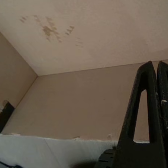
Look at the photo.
Q1. Camera-wise, the surface at (x=44, y=82) or the surface at (x=160, y=118), which is closer?
A1. The surface at (x=160, y=118).

Q2. What's the distance to the surface at (x=121, y=51) from the camera position?
A2. Roughly 0.324m.

Q3. camera to the surface at (x=86, y=2) distance pls
A3. Roughly 0.284m.

Q4. What distance separates the surface at (x=160, y=118) from the surface at (x=21, y=74)?
A4. Roughly 0.340m.

Q5. What depth would a depth sensor at the camera report for the surface at (x=21, y=34)?
A5. Roughly 0.370m.

Q6. Which has the larger distance to the camera, the surface at (x=94, y=156) or the surface at (x=21, y=74)?
A6. The surface at (x=94, y=156).

